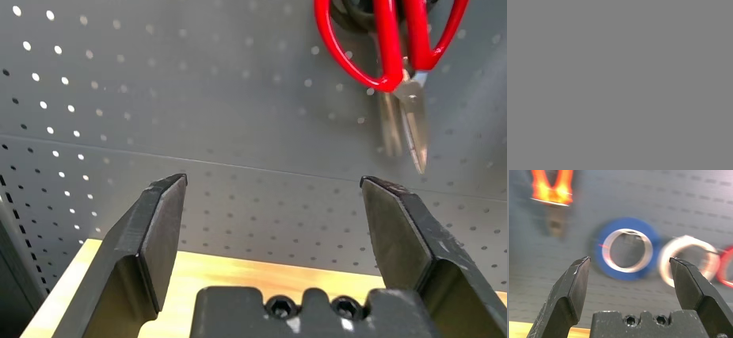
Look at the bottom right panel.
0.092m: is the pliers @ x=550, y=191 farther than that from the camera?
Yes.
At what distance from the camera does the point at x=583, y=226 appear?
It's about 0.243m away.
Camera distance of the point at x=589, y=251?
0.260m from the camera.
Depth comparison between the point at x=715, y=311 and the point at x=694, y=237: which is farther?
The point at x=694, y=237 sits farther back.
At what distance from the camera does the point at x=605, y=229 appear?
Approximately 0.236m.
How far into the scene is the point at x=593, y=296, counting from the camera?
The camera is 0.300m from the point at x=593, y=296.
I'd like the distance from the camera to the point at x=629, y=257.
Close to 0.264m.
